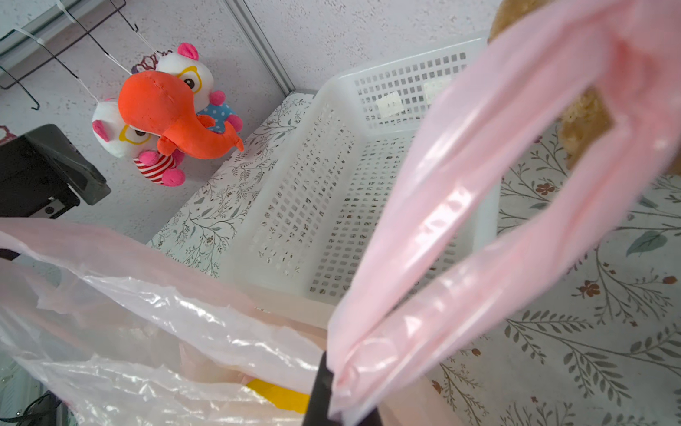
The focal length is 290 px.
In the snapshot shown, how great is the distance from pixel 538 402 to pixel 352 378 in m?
0.229

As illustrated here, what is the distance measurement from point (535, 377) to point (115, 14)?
2.698 ft

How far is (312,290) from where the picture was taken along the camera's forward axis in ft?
1.239

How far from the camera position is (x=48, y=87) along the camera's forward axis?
0.525 metres

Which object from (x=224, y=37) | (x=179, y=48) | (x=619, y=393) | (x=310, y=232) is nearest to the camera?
(x=619, y=393)

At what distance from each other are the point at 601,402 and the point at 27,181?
1.484ft

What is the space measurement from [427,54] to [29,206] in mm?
434

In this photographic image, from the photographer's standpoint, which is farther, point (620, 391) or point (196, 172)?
point (196, 172)

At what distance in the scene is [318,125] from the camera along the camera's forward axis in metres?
0.433

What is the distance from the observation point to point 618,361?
0.216 metres

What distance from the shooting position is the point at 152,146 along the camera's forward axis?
0.595 m

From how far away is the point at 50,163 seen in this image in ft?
0.765

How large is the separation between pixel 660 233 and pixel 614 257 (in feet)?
0.132

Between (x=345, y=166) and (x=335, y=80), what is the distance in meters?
0.128

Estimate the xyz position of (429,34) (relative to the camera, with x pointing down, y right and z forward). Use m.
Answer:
(-0.255, 0.136, 0.437)

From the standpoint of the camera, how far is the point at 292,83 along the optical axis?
810 mm

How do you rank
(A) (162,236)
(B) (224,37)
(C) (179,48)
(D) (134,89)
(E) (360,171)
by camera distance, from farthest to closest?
(B) (224,37)
(A) (162,236)
(C) (179,48)
(D) (134,89)
(E) (360,171)

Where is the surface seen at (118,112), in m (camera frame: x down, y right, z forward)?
(-0.177, -0.417, 0.542)

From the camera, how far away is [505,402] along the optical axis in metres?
0.234

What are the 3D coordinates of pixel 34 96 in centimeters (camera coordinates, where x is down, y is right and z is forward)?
(-19.6, -55.2, 52.0)

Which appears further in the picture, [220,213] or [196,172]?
[196,172]

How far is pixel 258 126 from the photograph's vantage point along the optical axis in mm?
819

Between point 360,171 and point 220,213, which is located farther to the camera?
point 220,213
